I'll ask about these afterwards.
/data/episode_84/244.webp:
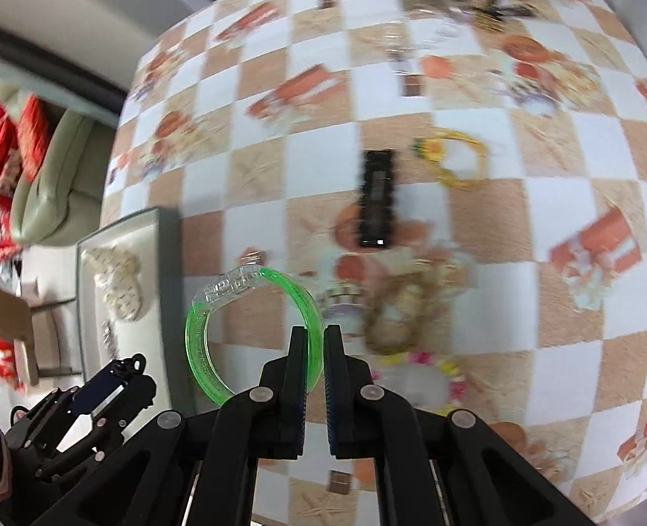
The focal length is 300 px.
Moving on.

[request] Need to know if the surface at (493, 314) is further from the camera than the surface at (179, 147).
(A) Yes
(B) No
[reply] B
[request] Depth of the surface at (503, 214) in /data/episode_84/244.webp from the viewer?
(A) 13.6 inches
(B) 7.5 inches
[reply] B
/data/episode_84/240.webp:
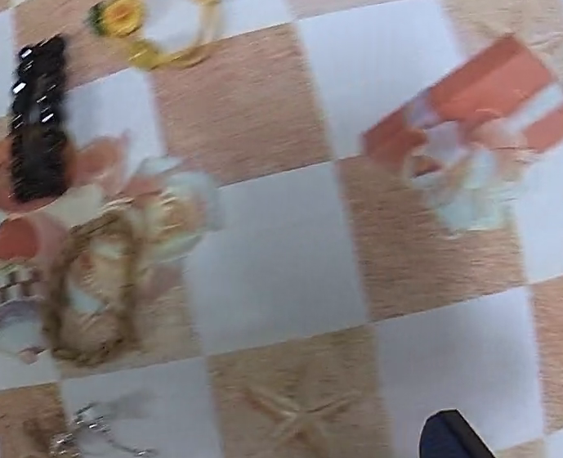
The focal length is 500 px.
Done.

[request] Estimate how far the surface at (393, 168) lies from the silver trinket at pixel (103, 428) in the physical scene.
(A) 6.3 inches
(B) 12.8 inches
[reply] A
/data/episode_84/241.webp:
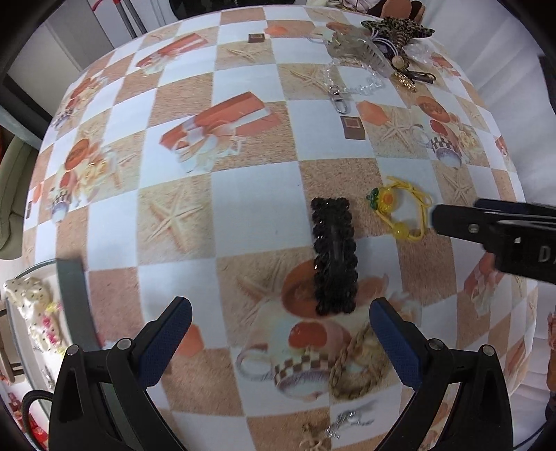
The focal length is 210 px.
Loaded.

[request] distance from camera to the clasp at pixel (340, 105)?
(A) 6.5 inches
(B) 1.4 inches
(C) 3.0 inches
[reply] A
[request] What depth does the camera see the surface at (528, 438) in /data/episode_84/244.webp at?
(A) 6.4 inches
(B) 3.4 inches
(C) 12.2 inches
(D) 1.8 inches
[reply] A
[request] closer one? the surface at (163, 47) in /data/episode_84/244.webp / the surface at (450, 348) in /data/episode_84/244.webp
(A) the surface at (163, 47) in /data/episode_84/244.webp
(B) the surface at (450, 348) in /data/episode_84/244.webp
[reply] B
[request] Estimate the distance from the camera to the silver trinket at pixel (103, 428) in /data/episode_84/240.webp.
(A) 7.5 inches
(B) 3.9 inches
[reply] A
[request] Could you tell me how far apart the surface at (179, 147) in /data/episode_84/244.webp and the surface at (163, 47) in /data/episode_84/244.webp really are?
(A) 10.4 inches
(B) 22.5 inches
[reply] A
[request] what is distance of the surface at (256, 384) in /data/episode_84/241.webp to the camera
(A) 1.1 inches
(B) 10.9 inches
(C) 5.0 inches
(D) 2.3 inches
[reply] C
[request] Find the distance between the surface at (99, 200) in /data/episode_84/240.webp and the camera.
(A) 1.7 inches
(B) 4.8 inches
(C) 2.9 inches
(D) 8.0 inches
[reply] D
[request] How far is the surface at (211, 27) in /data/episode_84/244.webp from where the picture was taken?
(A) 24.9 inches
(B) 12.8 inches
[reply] B
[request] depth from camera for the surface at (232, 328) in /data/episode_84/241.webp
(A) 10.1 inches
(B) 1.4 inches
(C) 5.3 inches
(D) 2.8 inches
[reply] C
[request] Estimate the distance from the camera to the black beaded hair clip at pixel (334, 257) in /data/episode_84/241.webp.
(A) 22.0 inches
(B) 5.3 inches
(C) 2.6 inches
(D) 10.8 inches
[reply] B
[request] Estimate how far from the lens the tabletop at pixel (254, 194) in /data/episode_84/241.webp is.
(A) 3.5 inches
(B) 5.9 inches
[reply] B
